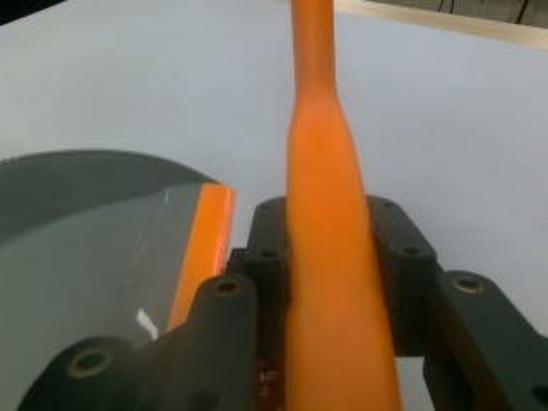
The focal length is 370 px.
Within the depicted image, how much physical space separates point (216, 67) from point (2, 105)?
0.526 feet

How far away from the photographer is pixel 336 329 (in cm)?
7.4

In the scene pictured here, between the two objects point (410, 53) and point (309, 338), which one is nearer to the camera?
point (309, 338)

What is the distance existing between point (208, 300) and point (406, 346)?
1.70 inches

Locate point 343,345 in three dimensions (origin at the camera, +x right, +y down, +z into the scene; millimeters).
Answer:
(14, 27, 72)

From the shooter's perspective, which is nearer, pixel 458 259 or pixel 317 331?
pixel 317 331

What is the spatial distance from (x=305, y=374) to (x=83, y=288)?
0.434 feet

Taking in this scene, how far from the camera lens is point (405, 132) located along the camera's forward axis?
0.753 ft

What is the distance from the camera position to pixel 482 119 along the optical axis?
0.234m

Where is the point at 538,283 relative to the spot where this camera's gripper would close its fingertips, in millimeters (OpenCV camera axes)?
(99, 27, 41)

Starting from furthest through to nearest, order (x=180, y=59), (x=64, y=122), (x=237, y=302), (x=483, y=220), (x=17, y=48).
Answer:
(x=17, y=48) → (x=180, y=59) → (x=64, y=122) → (x=483, y=220) → (x=237, y=302)

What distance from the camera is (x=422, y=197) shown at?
0.191 m

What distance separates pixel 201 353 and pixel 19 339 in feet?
0.452

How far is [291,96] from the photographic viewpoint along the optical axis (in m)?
0.266

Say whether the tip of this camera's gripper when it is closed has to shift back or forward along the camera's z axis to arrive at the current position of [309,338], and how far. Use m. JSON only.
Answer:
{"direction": "back", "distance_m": 0.038}

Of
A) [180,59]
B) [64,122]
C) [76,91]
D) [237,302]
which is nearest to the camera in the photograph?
[237,302]

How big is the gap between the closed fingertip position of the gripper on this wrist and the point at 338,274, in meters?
0.030

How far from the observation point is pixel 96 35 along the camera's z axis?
0.365 m

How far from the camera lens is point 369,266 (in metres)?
0.085

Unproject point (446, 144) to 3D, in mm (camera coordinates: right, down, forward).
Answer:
(104, -37, 219)

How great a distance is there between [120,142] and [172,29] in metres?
0.176

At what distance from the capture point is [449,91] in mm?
258

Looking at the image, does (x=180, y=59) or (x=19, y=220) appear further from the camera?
(x=180, y=59)

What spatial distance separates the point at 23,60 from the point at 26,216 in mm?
222

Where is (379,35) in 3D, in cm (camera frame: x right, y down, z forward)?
(9.4, -15.1, 32.5)

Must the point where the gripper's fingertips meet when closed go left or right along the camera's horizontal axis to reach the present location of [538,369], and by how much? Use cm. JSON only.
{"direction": "right", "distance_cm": 2.1}

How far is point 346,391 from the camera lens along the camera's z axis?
66 millimetres
